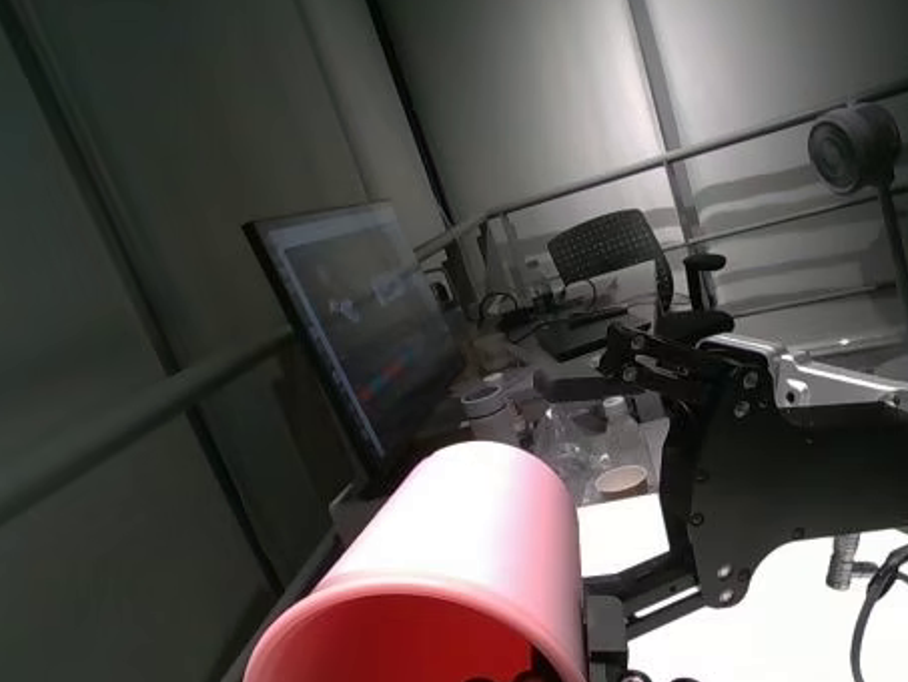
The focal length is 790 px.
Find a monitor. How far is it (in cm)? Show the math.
Location: (343, 269)
Edge pixels: (314, 214), (420, 423)
Size in pixels = sqrt((420 - 314)^2 + (423 - 214)^2) = 234 px
Physical size ≈ 36.0 cm
Distance from the camera = focal length * physical size / size in pixels = 790 * 36.0 / 234 = 121.5 cm
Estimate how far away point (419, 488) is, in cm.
19.1
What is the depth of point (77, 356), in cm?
114.3
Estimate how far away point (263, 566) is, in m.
1.456
